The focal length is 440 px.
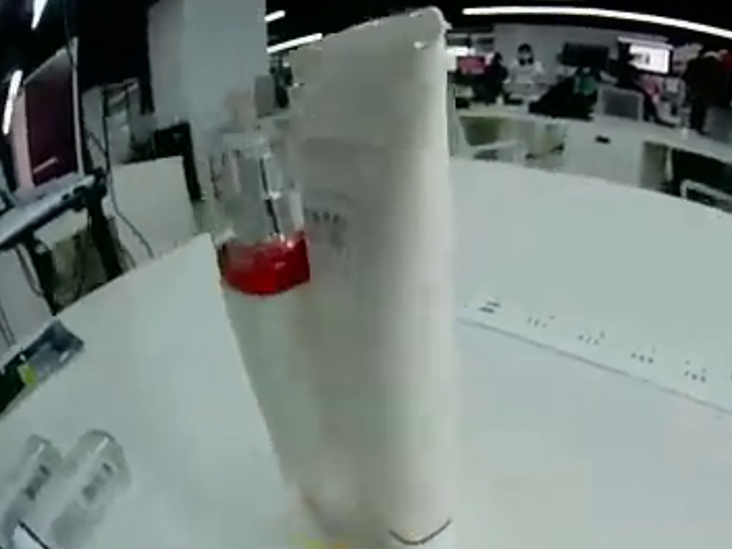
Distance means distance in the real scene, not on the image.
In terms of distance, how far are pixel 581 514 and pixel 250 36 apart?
5.087 metres

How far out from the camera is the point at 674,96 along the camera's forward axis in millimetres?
3408

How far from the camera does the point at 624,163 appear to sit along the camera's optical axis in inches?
70.24

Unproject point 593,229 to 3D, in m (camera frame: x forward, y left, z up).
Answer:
(0.503, -0.281, 0.067)

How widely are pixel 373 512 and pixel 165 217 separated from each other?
2.071m

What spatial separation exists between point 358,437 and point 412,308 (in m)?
0.051

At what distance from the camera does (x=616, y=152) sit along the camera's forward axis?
1.801 meters

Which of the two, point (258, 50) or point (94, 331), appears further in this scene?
point (258, 50)

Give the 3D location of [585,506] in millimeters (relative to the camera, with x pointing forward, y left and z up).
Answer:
(168, -103, -108)

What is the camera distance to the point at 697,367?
0.809ft

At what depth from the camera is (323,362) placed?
12.8 centimetres

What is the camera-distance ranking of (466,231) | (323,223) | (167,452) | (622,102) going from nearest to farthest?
(323,223), (167,452), (466,231), (622,102)

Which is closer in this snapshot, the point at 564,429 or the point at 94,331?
the point at 564,429

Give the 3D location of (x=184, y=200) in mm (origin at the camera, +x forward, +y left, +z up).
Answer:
(1994, 882, 388)

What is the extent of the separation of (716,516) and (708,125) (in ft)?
11.000

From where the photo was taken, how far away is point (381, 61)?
0.264 ft

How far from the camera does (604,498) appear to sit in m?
0.170

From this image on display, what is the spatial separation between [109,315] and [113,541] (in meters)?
0.317

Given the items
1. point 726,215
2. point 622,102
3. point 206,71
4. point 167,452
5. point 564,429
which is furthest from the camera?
point 206,71

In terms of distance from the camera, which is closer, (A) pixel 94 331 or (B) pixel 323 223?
(B) pixel 323 223

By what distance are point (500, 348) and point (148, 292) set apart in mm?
398

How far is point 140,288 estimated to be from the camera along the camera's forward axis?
493mm

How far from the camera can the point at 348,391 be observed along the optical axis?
0.122 meters
